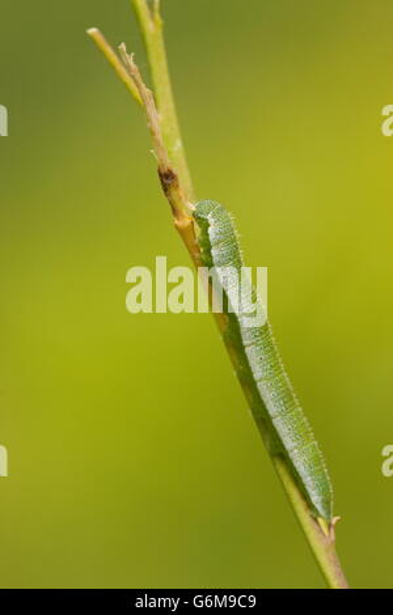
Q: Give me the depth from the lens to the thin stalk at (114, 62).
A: I'd estimate 10.9 centimetres.
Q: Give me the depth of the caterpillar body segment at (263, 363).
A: I'd estimate 12.8 centimetres.
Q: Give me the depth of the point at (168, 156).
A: I'd estimate 10.4 centimetres.
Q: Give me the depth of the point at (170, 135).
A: I'd estimate 10.5 centimetres.
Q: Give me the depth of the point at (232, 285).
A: I'd estimate 12.6 centimetres.
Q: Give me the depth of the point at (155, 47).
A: I'd estimate 10.7 centimetres.
